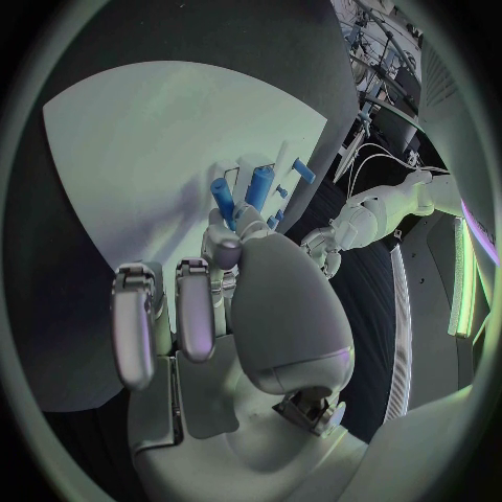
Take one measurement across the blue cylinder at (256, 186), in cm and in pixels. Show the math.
Real span ≈ 2.1 cm
Endpoints: (250, 184), (268, 191)
Span in the image = sqrt((268 - 250)^2 + (191 - 184)^2) = 19 px
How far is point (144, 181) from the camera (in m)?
0.075
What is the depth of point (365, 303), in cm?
109.2
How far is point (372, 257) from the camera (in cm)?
153.3
